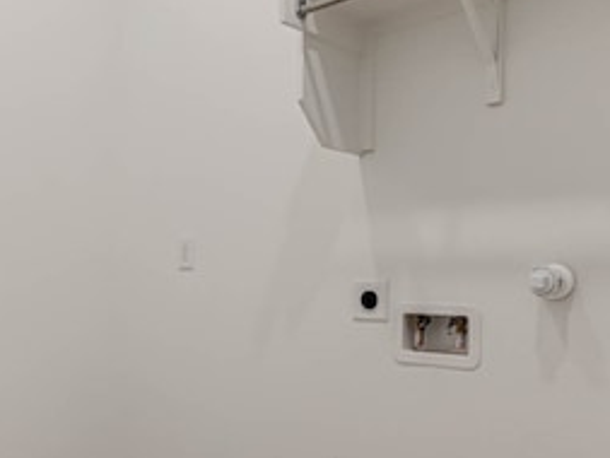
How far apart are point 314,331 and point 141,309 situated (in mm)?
849

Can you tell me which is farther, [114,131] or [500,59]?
[114,131]

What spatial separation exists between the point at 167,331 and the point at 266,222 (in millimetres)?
627

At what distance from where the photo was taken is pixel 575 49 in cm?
169

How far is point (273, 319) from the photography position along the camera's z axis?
2227mm

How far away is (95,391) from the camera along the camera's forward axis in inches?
104

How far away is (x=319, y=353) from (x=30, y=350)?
3.59 feet

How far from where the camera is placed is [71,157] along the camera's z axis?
103 inches

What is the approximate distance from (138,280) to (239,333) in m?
0.56

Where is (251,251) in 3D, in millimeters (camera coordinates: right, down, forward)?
(-186, 78, 2300)

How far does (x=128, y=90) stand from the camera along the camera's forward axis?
2.73m

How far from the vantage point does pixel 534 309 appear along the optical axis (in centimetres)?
171

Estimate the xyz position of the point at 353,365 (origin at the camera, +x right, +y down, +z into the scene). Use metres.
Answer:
(0.13, 0.39, 2.02)

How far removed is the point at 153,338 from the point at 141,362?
122mm

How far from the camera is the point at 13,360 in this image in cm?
238

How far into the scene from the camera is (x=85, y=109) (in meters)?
2.66

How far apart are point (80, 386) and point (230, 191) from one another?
3.21ft

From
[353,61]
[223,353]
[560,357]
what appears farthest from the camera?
[223,353]

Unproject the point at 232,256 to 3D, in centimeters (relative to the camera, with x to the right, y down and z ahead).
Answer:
(-26, 10, 235)

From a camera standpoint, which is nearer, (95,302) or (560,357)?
(560,357)

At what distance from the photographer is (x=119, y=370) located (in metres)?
2.71

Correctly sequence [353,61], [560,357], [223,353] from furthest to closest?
[223,353] → [353,61] → [560,357]
